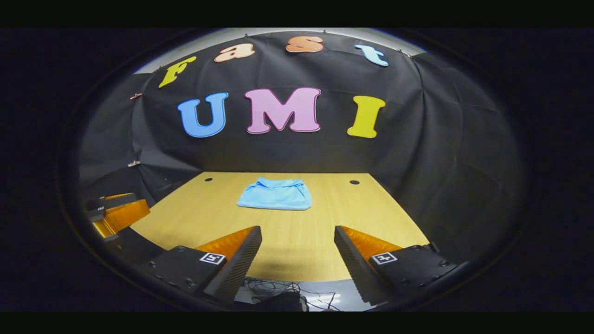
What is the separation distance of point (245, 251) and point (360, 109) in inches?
29.20

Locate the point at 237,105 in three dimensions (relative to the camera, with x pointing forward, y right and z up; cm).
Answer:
(55.7, -29.7, 41.4)

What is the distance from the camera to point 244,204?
55.2cm

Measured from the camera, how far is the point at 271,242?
37.6cm

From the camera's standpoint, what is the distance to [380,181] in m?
0.819

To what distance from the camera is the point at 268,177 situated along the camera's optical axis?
2.701 feet

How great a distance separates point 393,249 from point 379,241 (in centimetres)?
2.1

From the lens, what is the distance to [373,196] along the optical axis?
617 mm

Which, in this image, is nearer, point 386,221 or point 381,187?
point 386,221

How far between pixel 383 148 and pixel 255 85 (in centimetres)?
80.2

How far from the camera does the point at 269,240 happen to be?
15.20 inches

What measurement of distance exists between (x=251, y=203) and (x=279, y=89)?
0.584 m

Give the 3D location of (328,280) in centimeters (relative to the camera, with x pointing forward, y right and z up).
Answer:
(24.9, 7.9, -29.4)

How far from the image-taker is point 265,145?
2.427ft

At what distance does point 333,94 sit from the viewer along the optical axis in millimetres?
514

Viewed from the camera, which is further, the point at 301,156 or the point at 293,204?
the point at 301,156

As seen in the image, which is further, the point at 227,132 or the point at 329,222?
the point at 227,132

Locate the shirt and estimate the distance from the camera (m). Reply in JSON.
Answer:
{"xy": [275, 194], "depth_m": 0.635}
